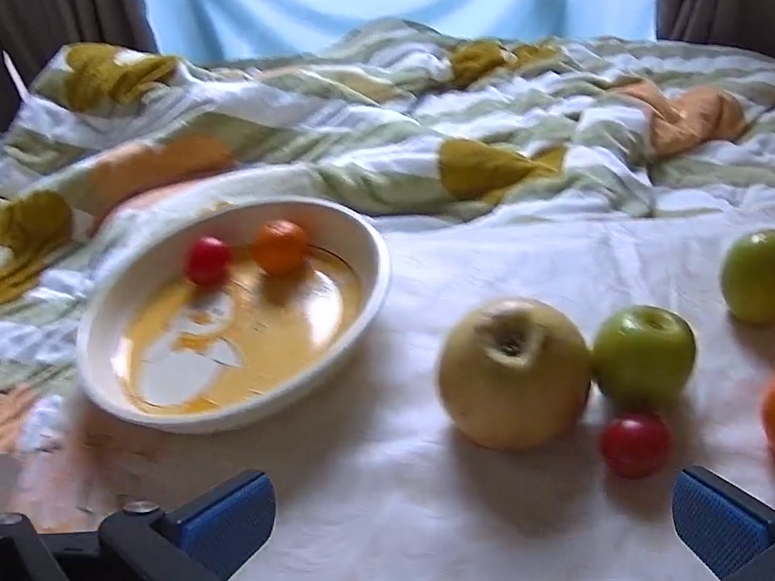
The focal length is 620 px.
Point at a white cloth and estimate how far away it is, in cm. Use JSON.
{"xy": [474, 501], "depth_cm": 26.2}
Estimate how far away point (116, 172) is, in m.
0.798
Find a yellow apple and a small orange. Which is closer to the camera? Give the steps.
Yellow apple: at (513, 372), depth ≈ 25.1 cm
Small orange: at (280, 247), depth ≈ 36.7 cm
Comparison: 25.1 < 36.7
Closer: yellow apple
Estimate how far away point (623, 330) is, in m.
0.273
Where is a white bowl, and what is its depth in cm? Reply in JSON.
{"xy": [340, 351], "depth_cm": 29.0}
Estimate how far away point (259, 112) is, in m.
0.861
